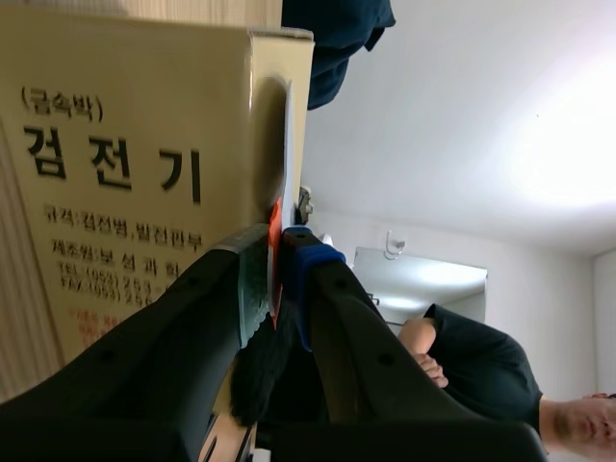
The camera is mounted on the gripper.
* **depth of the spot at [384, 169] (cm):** 192
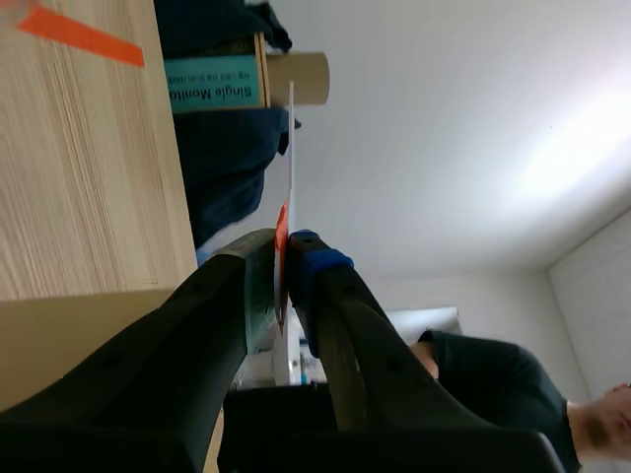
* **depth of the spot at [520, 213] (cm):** 178
